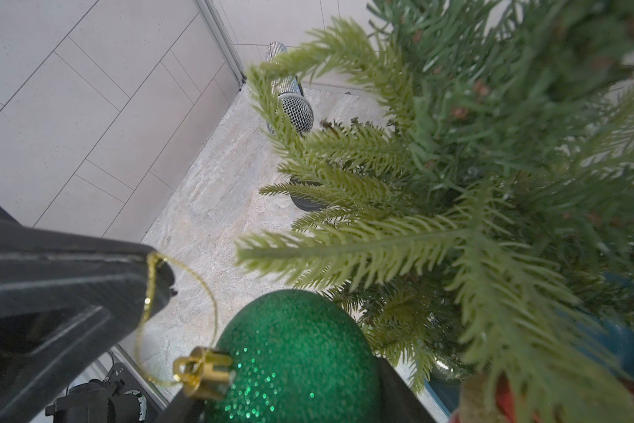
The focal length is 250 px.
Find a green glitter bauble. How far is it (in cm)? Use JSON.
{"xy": [305, 388], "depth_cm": 6.5}
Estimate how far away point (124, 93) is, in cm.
53.6
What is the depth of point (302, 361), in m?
0.067
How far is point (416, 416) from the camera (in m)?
0.062
